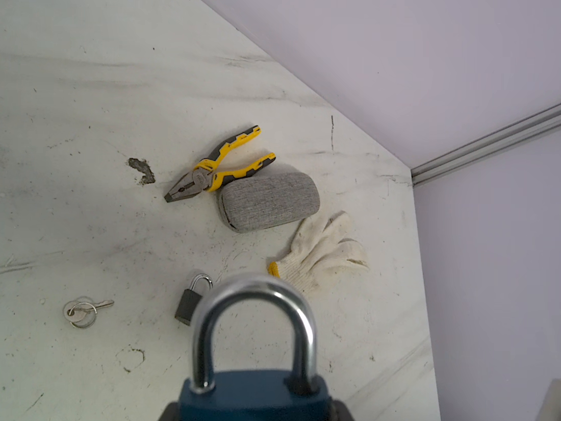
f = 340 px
Looking through the camera, the spot at (168, 166) is about 36.8 cm away.
Looking through the camera, the spot at (213, 2) is about 50.9 cm away.
Looking through the camera, the spot at (222, 9) is about 51.6 cm away.
Looking through the camera, the spot at (58, 57) is about 32.0 cm away.
Looking through the camera, the spot at (454, 147) is about 77.6 cm away.
Looking through the camera, the spot at (203, 347) is about 8.3 cm away.
The actual distance between the spot at (454, 147) and the spot at (58, 57) is close to 73.9 cm.
